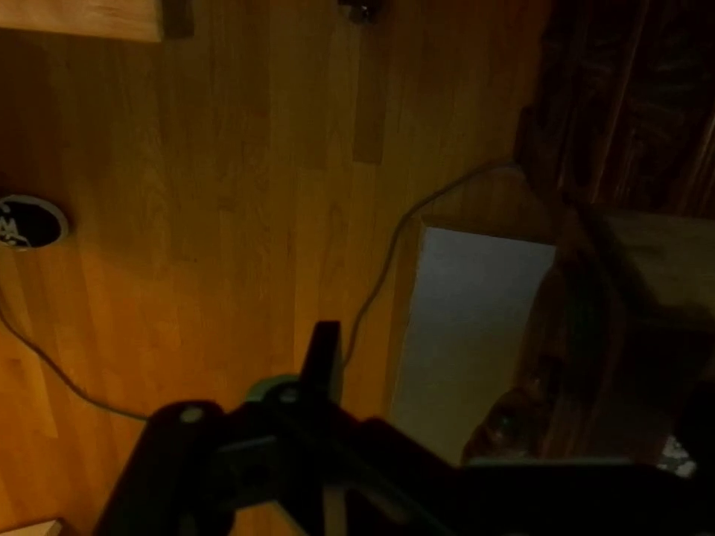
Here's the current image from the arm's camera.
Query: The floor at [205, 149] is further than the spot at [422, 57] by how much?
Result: 16 centimeters
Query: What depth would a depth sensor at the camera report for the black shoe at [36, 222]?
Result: 125 centimeters
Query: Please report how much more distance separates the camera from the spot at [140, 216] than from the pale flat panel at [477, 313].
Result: 40 centimeters
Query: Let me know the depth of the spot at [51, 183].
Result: 123 centimeters
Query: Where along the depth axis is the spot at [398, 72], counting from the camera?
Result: 98 centimeters
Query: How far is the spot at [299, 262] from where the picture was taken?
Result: 121 centimeters
